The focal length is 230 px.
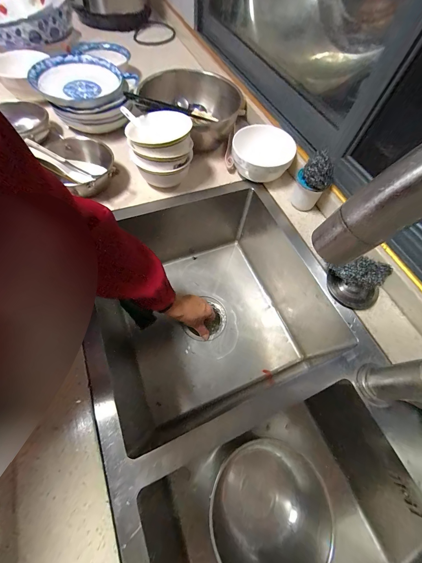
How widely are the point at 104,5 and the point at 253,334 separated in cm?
120.0

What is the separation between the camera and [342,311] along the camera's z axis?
1.241ft

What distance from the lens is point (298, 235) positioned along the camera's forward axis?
44.3cm

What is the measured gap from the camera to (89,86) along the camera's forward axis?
0.514m

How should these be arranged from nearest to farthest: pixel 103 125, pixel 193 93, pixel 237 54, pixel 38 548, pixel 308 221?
pixel 38 548 → pixel 308 221 → pixel 103 125 → pixel 193 93 → pixel 237 54

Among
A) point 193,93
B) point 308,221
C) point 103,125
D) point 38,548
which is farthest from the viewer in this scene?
point 193,93

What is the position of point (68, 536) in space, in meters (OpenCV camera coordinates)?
(-0.145, 0.259, 0.231)

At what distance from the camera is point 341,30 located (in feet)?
2.247

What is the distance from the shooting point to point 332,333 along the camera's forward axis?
40.6 cm

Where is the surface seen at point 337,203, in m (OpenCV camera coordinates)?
(0.248, -0.151, 0.443)

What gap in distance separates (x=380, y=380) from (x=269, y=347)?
0.793ft

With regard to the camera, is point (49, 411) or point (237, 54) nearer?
point (49, 411)

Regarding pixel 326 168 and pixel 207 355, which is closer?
pixel 326 168

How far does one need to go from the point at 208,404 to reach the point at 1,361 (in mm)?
342

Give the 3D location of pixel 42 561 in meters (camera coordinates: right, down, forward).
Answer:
(-0.163, 0.270, 0.219)

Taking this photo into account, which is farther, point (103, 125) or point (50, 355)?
point (103, 125)

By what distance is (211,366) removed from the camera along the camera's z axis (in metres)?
0.494

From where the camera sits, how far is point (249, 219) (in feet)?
1.757

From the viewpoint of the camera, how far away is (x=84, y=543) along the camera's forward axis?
0.230 m

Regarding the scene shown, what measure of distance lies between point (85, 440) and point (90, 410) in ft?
0.103

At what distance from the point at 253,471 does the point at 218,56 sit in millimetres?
1063

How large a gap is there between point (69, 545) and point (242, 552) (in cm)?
27.3

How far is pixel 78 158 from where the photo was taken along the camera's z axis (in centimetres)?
45.1
